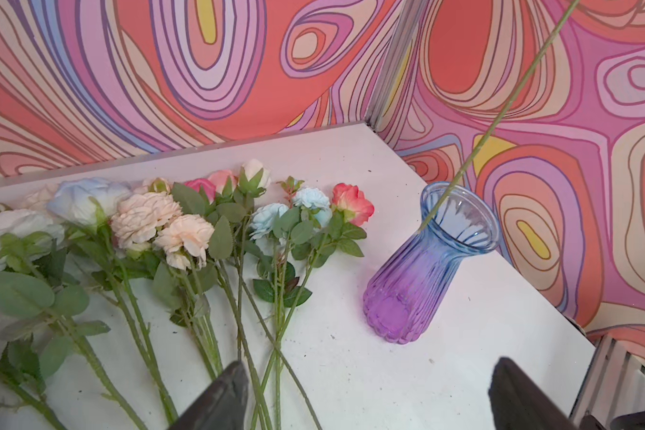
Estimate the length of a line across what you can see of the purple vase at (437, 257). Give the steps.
Physical span ≈ 22.4 cm
Edge pixels: (375, 330), (484, 203)
Span in the image = √((484 − 375)² + (330 − 203)²) = 167 px
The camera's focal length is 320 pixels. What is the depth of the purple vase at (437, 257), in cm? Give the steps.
Depth = focal length × physical span ÷ span in the image = 320 × 22.4 ÷ 167 = 42.9 cm
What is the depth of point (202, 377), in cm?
36.4
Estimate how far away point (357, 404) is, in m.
0.400
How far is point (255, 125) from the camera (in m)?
0.704
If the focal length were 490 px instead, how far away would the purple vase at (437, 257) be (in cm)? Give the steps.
Depth = focal length × physical span ÷ span in the image = 490 × 22.4 ÷ 167 = 65.7 cm
